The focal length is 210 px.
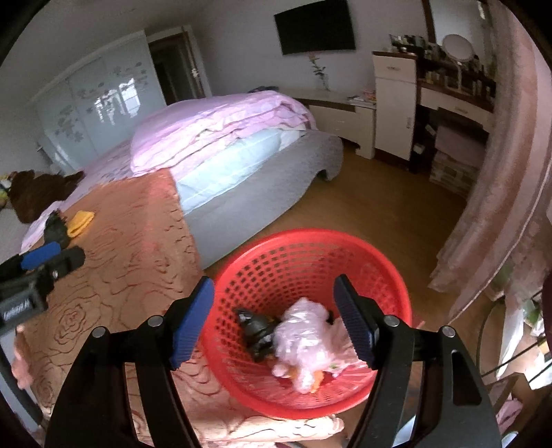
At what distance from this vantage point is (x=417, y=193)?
1.036 m

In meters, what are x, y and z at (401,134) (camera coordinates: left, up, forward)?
(-0.805, 0.588, 1.077)

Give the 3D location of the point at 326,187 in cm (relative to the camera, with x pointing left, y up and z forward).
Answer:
(-30.9, 23.3, 120.6)

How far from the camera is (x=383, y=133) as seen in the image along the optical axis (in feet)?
3.889

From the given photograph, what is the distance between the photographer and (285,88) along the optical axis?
2103 millimetres

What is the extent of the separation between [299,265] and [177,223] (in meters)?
0.199

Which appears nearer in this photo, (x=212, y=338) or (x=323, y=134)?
(x=212, y=338)

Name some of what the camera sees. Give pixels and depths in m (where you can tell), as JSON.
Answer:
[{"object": "pink curtain", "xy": [500, 172]}, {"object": "red mesh basket", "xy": [310, 248]}, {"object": "white cabinet", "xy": [393, 100], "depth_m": 0.963}, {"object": "pink plastic bag", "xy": [303, 331], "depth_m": 0.211}]

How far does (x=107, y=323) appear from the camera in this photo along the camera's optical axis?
143 millimetres

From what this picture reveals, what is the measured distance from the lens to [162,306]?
0.171 m

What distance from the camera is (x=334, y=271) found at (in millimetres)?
269

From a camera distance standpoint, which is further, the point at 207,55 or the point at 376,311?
the point at 207,55

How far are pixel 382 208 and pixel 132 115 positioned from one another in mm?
3788

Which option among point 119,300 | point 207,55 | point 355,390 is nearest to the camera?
point 355,390

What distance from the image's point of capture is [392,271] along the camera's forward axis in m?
0.186

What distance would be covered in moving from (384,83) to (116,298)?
1.460m

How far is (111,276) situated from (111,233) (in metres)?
0.094

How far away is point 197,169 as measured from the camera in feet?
2.602
